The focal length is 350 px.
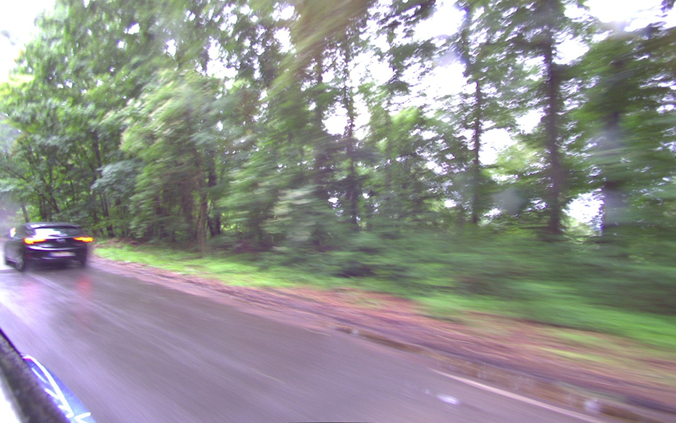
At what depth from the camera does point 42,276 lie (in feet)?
32.6

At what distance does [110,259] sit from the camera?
46.4 ft

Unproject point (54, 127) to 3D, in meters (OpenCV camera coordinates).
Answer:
(-16.46, -4.74, 20.76)

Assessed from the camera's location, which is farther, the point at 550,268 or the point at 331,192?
the point at 331,192

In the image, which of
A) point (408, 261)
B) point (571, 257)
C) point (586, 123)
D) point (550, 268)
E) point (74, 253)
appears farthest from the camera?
point (586, 123)

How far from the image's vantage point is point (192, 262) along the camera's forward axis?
44.1 ft

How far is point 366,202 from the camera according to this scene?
10.8 meters

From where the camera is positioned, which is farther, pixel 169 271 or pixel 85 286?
pixel 169 271

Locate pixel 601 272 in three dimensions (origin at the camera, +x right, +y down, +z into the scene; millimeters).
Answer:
(5862, 1313, 7654)

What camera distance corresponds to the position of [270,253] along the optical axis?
12847 mm

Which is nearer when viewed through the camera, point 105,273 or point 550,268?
point 550,268

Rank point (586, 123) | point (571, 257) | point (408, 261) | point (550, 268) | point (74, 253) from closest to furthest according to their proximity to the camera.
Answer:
point (550, 268) < point (408, 261) < point (571, 257) < point (74, 253) < point (586, 123)

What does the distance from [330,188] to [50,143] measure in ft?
74.2

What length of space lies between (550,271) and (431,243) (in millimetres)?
2355

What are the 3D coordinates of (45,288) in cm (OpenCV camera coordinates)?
(-669, 177, 817)

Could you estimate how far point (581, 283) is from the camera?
6.64 m

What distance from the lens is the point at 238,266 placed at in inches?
454

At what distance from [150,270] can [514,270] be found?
10208mm

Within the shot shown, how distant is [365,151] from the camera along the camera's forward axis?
10202 millimetres

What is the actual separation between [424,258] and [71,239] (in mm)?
9966

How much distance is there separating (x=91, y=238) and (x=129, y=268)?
1727 millimetres

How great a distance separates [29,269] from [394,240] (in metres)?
10.0

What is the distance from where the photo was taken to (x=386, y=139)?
1404 centimetres
